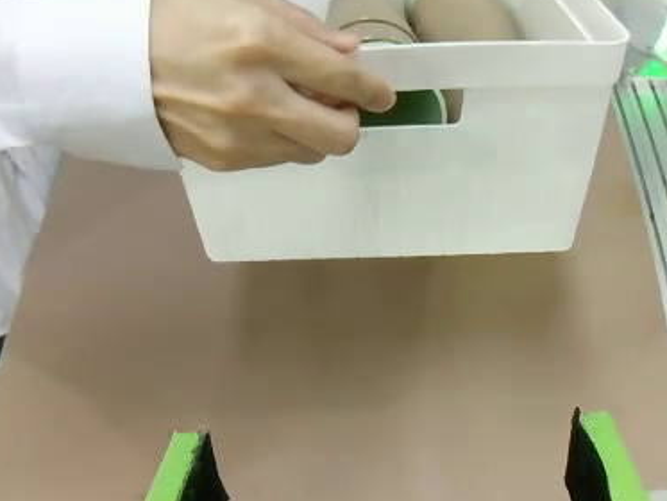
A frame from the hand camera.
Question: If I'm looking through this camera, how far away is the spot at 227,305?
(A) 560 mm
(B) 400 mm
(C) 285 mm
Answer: (A) 560 mm

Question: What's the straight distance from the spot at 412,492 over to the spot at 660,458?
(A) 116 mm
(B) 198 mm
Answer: (B) 198 mm

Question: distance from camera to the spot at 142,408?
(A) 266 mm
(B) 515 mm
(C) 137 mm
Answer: (B) 515 mm

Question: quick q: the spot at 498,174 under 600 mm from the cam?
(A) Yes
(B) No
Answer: (A) Yes

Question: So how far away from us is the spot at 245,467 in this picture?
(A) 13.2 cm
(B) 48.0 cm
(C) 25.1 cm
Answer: (B) 48.0 cm

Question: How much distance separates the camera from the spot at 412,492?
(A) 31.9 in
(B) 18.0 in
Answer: (B) 18.0 in

